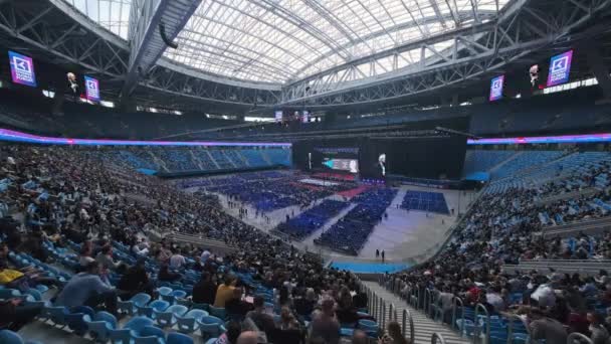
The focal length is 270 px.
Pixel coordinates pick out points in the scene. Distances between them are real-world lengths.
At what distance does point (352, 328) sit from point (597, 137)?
3292cm

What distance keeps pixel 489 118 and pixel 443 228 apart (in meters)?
23.7

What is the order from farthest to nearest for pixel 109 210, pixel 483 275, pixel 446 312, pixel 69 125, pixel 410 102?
pixel 410 102 → pixel 69 125 → pixel 109 210 → pixel 483 275 → pixel 446 312

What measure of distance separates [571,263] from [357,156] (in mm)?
35873

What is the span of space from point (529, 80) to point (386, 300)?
3656 centimetres

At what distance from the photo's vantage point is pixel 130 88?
3309 cm

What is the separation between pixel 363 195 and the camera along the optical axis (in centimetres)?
3397

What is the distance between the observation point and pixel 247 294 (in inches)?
234

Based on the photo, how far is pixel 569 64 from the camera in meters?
18.5

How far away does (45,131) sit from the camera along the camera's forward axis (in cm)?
3116

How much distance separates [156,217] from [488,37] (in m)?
27.0

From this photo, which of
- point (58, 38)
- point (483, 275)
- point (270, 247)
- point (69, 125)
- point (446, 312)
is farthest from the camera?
point (69, 125)

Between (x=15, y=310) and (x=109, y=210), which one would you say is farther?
(x=109, y=210)

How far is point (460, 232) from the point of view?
1906 cm

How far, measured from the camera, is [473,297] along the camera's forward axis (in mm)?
6430

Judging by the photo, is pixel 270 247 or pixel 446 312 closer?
pixel 446 312

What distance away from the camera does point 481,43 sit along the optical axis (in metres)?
24.8

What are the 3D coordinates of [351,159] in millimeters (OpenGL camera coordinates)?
(7734, 2125, -45312)

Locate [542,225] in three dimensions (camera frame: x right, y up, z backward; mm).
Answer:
(12078, -2744, -13672)

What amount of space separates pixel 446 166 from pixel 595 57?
725 inches

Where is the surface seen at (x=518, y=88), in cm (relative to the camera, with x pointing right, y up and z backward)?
(2692, 1063, -3394)

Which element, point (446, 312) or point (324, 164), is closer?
point (446, 312)

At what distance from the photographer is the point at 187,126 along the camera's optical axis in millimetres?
54156
